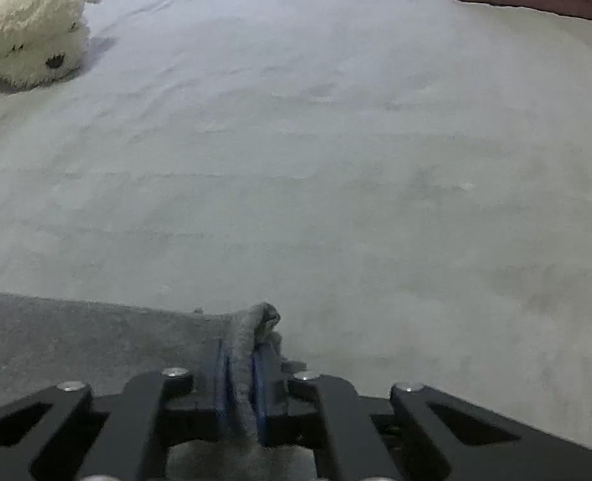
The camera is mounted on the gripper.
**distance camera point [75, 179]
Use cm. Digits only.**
29.1

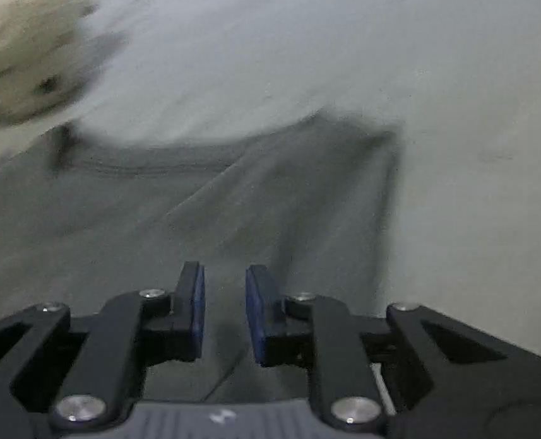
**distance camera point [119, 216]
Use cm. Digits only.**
25.1

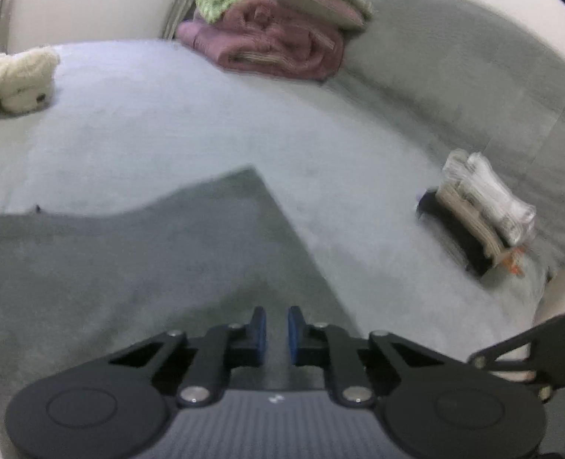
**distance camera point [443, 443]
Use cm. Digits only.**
3.4

